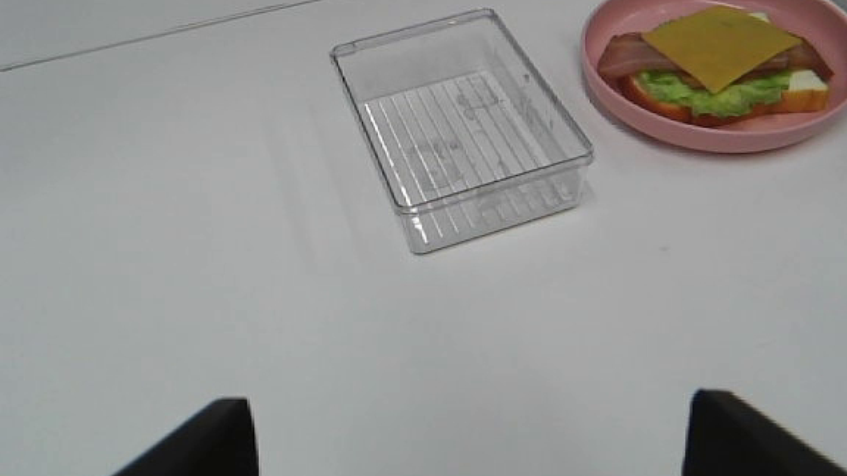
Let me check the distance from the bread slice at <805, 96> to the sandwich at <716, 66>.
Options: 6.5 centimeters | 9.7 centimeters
6.5 centimeters
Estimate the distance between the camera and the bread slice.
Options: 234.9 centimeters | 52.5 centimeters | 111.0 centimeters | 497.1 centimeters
52.5 centimeters
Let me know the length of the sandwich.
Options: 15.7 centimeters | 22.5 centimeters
15.7 centimeters
